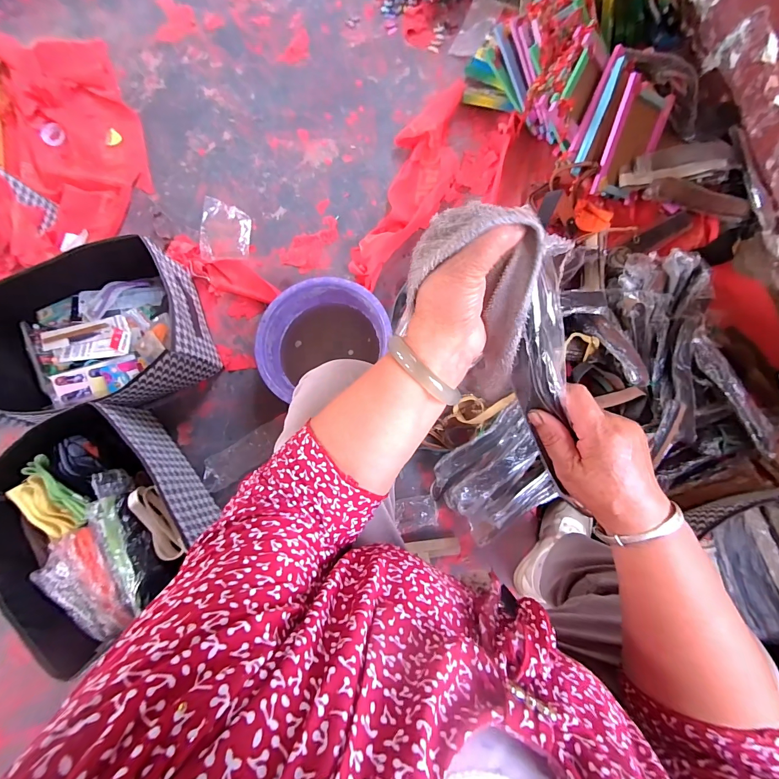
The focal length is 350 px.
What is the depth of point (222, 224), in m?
0.916
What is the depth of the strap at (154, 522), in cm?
74.1
